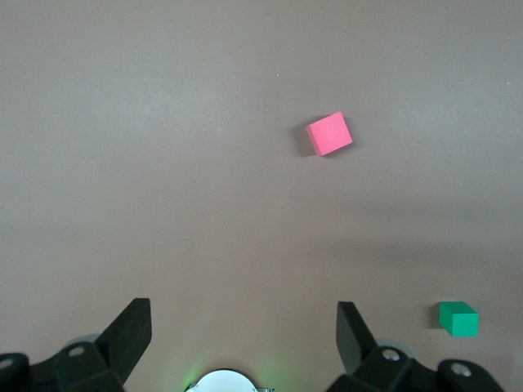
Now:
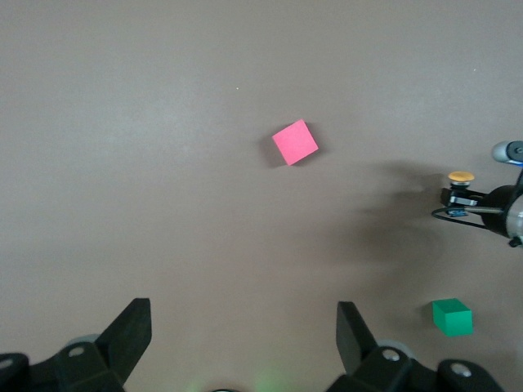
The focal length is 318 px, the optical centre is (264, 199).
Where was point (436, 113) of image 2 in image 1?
[466, 121]
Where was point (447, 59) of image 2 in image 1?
[483, 69]
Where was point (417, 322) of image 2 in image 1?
[424, 321]
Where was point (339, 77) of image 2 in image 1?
[378, 75]
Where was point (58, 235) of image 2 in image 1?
[82, 201]
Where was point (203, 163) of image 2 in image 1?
[235, 145]
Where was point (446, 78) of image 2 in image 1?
[480, 88]
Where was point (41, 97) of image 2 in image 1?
[81, 62]
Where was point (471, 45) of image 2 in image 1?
[507, 58]
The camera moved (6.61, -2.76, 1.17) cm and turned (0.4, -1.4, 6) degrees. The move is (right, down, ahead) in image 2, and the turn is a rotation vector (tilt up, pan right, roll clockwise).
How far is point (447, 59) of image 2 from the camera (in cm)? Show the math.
Match in image 1: (483, 69)
Lens distortion: small
With the camera's turn undone = (483, 69) rotated by (-0.4, 1.4, -6) degrees = (479, 47)
Parallax in x = 479 - 447 = 32 px
Pixels from centre = 479 - 264 = 215 px
Depth = (focal length * move right - pixels from centre * move ahead) / parallax = (318 * 6.61 - 215 * 1.17) / 32 = (2101.98 - 251.55) / 32 = 1850.43 / 32 = 57.8 cm
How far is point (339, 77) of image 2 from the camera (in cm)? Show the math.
Match in image 1: (378, 75)
Lens distortion: small
With the camera's turn undone = (378, 75) rotated by (-0.4, 1.4, -6) degrees = (373, 65)
Parallax in x = 373 - 339 = 34 px
Pixels from centre = 373 - 264 = 109 px
Depth = (focal length * move right - pixels from centre * move ahead) / parallax = (318 * 6.61 - 109 * 1.17) / 34 = (2101.98 - 127.53) / 34 = 1974.45 / 34 = 58.1 cm
